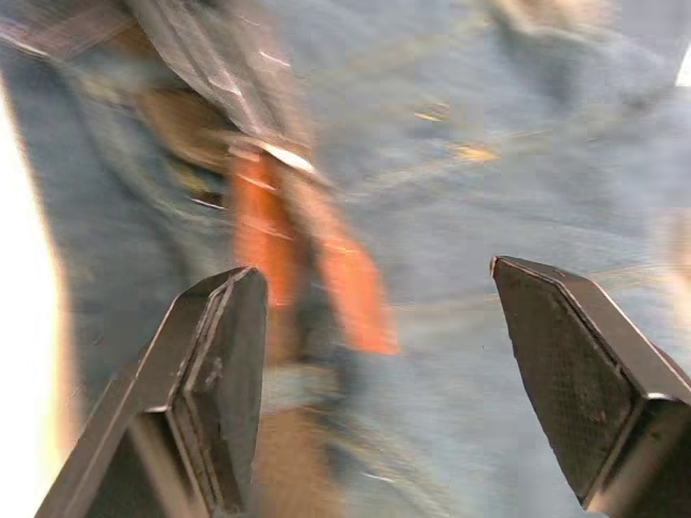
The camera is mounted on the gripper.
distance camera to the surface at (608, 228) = 9.2 in
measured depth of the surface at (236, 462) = 2.7 in
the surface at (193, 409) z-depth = 2.3 in
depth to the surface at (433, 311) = 7.5 in
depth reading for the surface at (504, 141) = 9.6 in
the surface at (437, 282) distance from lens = 7.8 in
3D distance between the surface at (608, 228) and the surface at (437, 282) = 4.5 in
